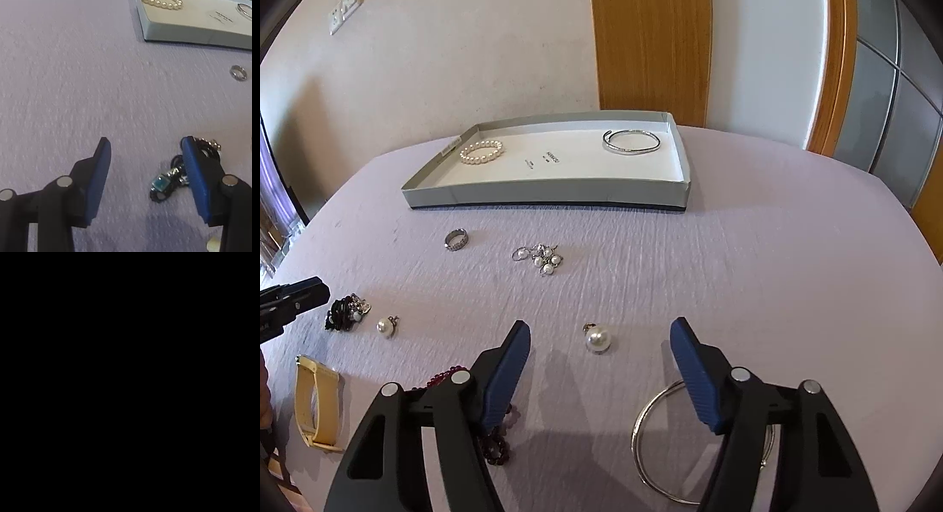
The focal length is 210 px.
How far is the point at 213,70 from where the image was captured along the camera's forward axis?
0.675 ft

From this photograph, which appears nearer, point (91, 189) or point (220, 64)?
point (91, 189)

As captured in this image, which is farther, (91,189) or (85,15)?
(85,15)

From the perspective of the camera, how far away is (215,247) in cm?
10.3

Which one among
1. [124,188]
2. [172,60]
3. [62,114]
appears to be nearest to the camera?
[124,188]

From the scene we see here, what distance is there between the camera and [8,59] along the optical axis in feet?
0.618

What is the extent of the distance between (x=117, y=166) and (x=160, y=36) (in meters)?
0.151

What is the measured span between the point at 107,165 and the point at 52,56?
0.139 metres

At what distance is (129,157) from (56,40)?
15.6cm

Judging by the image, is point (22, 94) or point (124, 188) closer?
point (124, 188)

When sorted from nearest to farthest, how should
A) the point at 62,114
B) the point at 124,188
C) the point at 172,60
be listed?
the point at 124,188
the point at 62,114
the point at 172,60

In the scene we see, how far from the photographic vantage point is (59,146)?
0.487 ft

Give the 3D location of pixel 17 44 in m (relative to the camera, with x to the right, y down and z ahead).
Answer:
(-0.130, -0.088, 0.201)

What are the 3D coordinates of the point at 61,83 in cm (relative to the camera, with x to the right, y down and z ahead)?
(-6.0, -3.7, 17.8)

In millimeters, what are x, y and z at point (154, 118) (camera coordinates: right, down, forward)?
(24, -6, 169)

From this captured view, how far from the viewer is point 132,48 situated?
0.212m

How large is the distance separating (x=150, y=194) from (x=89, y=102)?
0.090m

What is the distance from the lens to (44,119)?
15.8cm

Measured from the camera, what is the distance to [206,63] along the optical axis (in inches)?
8.32

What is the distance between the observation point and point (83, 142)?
15.2cm

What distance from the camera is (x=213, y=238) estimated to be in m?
0.114

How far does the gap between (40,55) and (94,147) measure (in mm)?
121

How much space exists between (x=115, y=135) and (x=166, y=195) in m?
0.059
